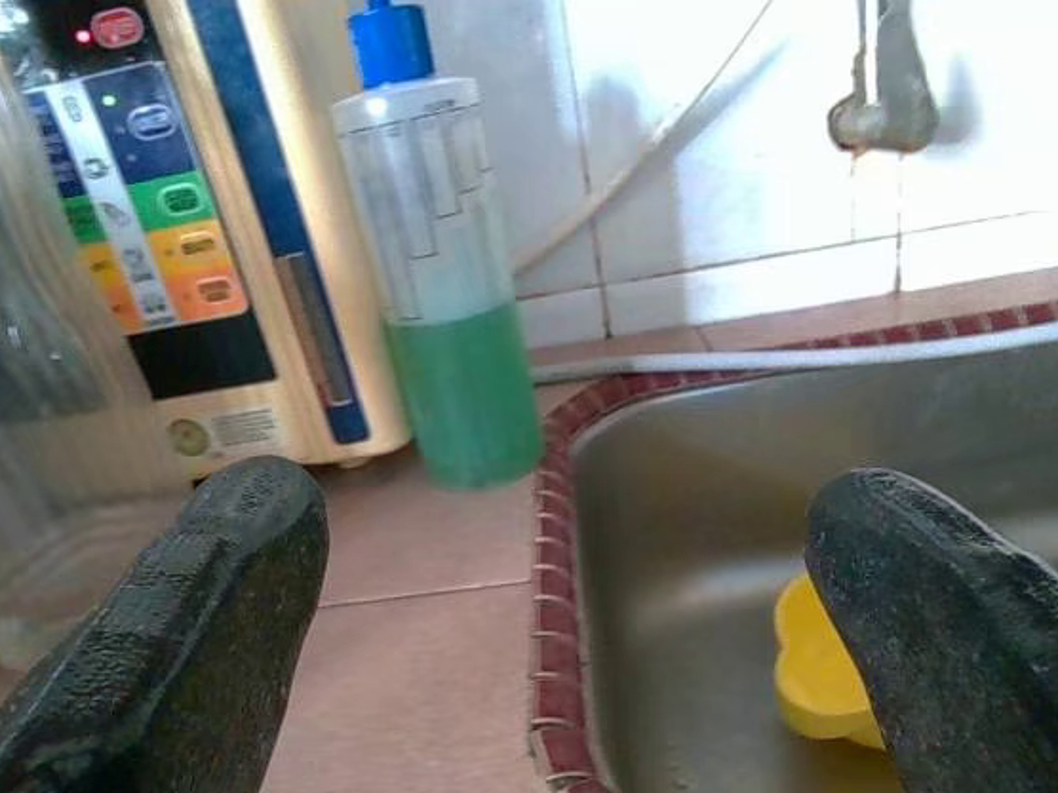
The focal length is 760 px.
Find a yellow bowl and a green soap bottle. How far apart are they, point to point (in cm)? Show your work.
Yellow bowl: at (822, 666), depth ≈ 36.6 cm
Green soap bottle: at (450, 286), depth ≈ 31.4 cm
Offset across the image ≈ 24.5 cm
Depth offset = 36.6 - 31.4 = 5.2 cm
Total distance = √(offset across the image² + depth offset²) = √(24.5² + 5.2²) = 25.0 cm
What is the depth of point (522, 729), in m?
0.220
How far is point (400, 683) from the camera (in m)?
0.247
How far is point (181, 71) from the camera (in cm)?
28.6
